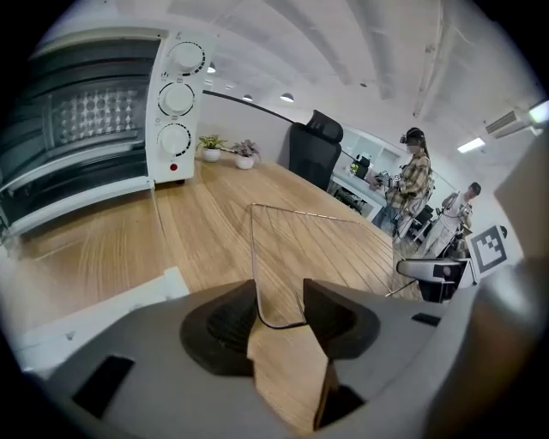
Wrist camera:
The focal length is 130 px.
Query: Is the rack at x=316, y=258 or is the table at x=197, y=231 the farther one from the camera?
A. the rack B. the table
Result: A.
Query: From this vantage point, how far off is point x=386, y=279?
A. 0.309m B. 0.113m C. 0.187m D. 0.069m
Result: C.
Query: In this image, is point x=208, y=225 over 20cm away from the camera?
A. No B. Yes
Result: A.
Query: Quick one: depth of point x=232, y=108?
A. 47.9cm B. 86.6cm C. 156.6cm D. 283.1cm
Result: A.
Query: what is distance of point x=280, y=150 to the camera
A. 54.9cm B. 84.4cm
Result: B.
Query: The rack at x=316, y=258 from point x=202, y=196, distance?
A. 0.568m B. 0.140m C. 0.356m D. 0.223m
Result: D.
